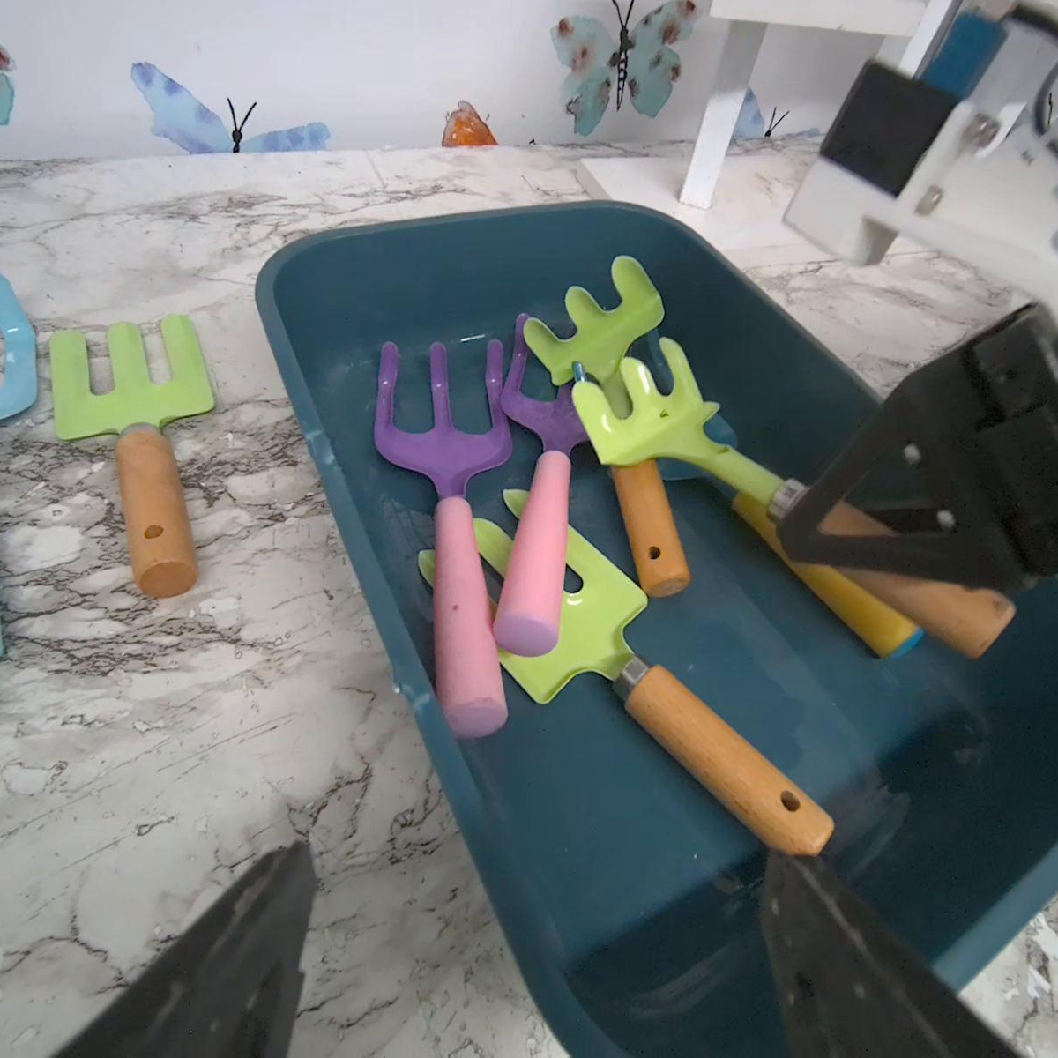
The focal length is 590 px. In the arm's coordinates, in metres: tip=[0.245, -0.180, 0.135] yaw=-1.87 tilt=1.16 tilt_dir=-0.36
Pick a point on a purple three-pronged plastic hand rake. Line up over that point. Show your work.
Purple three-pronged plastic hand rake: at (447, 453)
Where the gripper would land: (479, 966)
Offset right in the image ≈ -0.030 m
Offset up in the image ≈ 0.198 m
Image right, in the arm's axes = (cos(yaw), sin(yaw)) = (cos(-1.87), sin(-1.87)) = (-0.295, -0.956)
Image up, in the arm's axes = (-sin(yaw), cos(yaw)) = (0.956, -0.295)
Move = offset right · image right + offset up · image up = -0.030 · (-0.295, -0.956) + 0.198 · (0.956, -0.295) = (0.198, -0.030) m
Target = tip + move = (0.245, -0.180) + (0.198, -0.030) = (0.443, -0.210) m
Distance to move = √(0.198² + (-0.030)²) = 0.200 m
Lined up before the move (within 0.02 m)? 0.200 ≥ 0.02, so no
